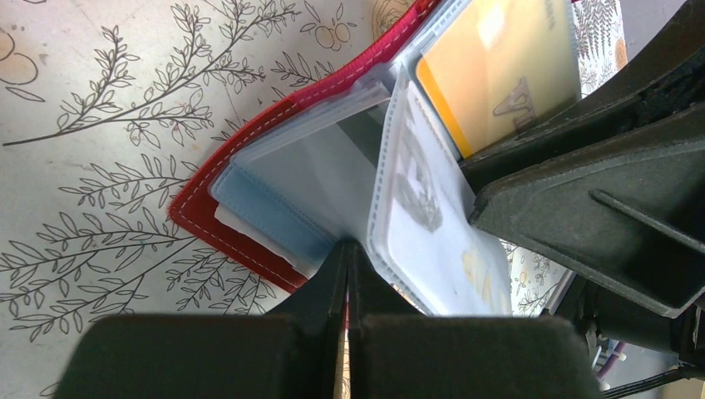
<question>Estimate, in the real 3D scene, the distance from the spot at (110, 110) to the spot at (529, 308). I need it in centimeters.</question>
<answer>The distance is about 28.9 cm.</answer>
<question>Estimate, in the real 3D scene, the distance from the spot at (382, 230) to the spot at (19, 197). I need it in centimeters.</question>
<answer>The distance is about 9.4 cm.</answer>
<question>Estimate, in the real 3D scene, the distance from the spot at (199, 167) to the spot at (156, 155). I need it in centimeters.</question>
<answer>The distance is about 1.3 cm.</answer>
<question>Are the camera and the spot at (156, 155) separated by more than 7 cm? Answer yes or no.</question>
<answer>yes</answer>
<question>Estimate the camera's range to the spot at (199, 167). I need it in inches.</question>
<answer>I'd say 4.7 in.</answer>
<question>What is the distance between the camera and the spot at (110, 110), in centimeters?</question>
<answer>Maybe 10.4 cm.</answer>
